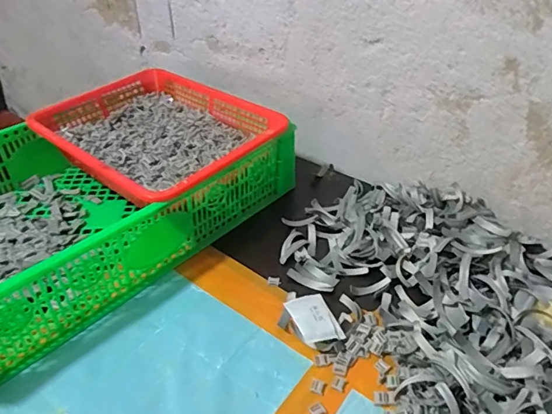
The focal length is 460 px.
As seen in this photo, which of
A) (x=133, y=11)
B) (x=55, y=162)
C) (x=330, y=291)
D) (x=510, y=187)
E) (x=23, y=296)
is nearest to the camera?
(x=23, y=296)

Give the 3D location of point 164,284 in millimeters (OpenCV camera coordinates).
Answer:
(-124, 87, 516)

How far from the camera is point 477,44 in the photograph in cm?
51.5

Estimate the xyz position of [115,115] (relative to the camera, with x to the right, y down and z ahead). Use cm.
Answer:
(-24.1, -13.8, 69.7)

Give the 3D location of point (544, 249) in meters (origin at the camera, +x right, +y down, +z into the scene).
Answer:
(0.331, 0.052, 0.571)

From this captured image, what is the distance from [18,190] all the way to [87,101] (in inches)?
6.24

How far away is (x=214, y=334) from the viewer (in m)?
0.462

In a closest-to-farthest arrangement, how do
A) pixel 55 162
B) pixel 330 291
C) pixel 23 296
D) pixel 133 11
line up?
pixel 23 296, pixel 330 291, pixel 55 162, pixel 133 11

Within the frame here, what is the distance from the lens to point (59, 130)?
0.643 m

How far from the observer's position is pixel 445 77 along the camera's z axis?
1.820 feet

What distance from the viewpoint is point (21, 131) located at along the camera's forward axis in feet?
2.014

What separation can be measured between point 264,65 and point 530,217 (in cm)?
43.1

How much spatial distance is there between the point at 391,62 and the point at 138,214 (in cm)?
36.4

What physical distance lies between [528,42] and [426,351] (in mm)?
335

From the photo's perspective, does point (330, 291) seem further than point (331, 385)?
Yes

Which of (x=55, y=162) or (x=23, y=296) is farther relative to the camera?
(x=55, y=162)

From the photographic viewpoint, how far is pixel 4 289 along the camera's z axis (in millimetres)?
384

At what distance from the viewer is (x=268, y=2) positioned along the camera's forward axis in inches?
26.02

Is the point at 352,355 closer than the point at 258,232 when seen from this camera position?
Yes

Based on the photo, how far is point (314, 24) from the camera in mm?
623

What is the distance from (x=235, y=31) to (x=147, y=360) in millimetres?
512

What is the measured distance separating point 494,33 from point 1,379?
60.0 centimetres

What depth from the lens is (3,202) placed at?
1.987 ft
